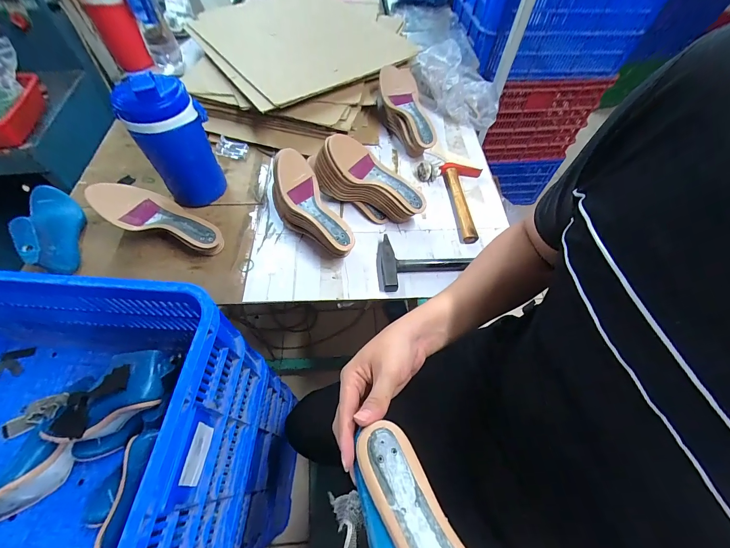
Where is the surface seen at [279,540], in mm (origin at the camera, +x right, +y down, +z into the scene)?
(-273, 853, 1010)

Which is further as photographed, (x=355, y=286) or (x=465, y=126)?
(x=465, y=126)

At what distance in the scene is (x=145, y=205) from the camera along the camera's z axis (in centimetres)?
64.6

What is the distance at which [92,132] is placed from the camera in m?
1.111

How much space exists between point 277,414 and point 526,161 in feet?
5.170

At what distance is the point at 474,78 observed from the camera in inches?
36.50

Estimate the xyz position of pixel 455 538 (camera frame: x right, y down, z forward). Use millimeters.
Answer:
(69, 201, 240)

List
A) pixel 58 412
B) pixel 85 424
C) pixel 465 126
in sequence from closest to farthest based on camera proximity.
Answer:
pixel 85 424
pixel 58 412
pixel 465 126

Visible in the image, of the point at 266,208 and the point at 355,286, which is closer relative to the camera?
the point at 355,286

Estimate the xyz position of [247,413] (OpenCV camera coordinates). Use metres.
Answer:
(-0.233, 0.276, 0.625)

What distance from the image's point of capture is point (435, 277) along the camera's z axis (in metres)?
0.631

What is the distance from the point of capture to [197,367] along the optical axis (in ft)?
1.360

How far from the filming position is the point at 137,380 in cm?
53.4

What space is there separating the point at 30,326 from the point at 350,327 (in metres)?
0.986

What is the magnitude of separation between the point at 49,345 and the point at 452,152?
42.59 inches

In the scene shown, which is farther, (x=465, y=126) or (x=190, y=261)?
(x=465, y=126)

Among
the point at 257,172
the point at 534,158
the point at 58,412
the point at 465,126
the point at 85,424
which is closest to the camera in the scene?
the point at 85,424

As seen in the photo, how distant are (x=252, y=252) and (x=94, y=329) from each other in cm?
32.7

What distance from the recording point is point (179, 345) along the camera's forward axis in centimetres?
63.6

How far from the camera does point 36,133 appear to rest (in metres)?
0.807

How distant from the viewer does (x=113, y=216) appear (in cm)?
61.5

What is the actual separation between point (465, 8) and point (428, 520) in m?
1.562

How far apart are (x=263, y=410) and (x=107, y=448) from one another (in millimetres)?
279
